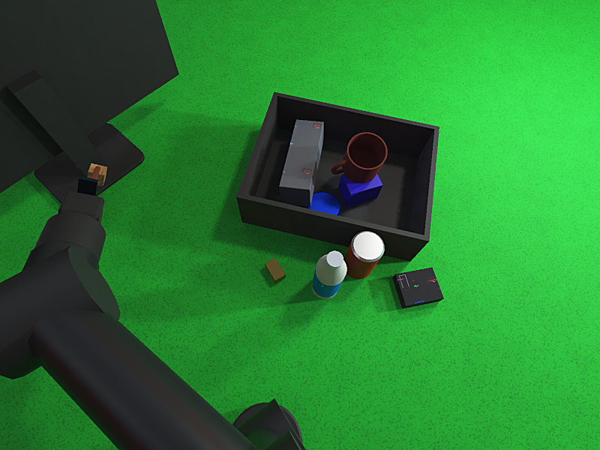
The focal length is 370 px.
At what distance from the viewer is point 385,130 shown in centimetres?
90.0

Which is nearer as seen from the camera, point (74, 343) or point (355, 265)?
point (74, 343)

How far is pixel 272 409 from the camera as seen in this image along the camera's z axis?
22.90 inches

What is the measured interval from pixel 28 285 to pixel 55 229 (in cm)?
10.3

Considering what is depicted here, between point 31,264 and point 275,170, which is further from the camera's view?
point 275,170

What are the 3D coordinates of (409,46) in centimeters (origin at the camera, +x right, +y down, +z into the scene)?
(34.3, -55.9, 115.3)

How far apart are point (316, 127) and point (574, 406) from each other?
31.28 inches

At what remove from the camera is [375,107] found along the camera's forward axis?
1.039 metres

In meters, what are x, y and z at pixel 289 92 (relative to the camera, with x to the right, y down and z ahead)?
(-0.029, -0.376, 1.049)

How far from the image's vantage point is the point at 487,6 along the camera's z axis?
49.38 inches

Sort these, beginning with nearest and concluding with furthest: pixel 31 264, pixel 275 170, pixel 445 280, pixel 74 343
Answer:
pixel 74 343
pixel 31 264
pixel 445 280
pixel 275 170

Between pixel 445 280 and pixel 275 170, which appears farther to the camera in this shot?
pixel 275 170

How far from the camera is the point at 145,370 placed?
0.354 m

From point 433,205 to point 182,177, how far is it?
2.049ft

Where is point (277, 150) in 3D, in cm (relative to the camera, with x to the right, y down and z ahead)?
(-5.9, -19.4, 95.8)

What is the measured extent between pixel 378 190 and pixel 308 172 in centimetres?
17.9

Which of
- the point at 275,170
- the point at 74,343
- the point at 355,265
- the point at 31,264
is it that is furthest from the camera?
the point at 275,170

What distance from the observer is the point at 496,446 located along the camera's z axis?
27.27 inches

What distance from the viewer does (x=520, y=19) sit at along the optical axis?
1.233 meters

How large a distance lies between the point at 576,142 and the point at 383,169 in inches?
21.92

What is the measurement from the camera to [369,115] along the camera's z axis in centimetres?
87.0

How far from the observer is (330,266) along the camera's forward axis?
2.149 feet

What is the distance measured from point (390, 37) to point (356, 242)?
78.7 cm
